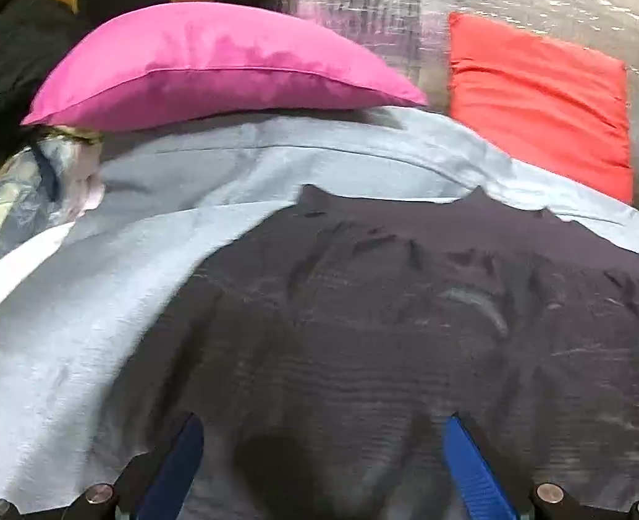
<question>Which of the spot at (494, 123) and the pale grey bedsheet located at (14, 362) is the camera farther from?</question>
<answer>the spot at (494, 123)</answer>
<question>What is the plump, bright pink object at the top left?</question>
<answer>A pillow</answer>
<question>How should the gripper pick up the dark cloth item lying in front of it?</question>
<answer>Pinch an edge and lift gently</answer>
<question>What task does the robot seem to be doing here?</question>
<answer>Probably folding or spreading out clothing</answer>
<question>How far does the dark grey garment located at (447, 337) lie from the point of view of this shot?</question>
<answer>6.8 inches</answer>
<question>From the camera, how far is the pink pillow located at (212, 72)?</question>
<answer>11.8 inches</answer>
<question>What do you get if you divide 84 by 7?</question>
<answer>Dividing 84 by 7 gives 12.</answer>
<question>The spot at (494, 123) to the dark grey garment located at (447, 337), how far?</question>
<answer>19.7 inches</answer>
